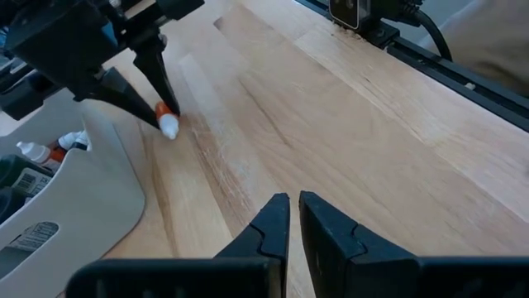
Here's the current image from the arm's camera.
Question: How far sideways must you move the gripper to be aligned with the bottle seen at column 166, row 120 in meters?
Answer: Left by 0.108 m

Question: If the hand keeps moving straight where it points, how far until the fingertips are level with the bottle seen at column 166, row 120 in meters?
Answer: 0.157 m

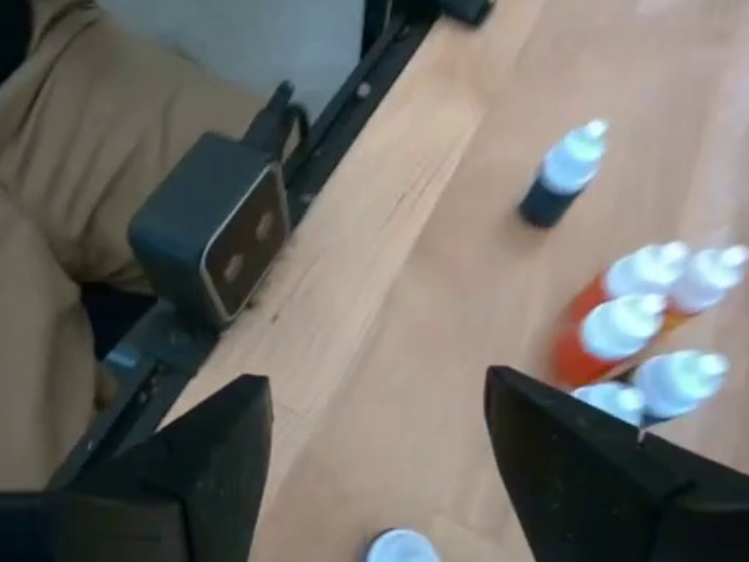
Question: How far sideways must you move the gripper to be aligned with the white cap in meters?
Answer: Right by 0.006 m

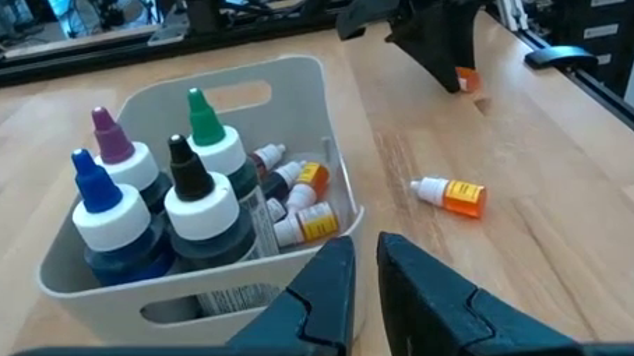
Question: How far sideways must you move the gripper to be aligned with the small bottles seen at column 295, row 196 in meters?
Answer: Left by 0.026 m

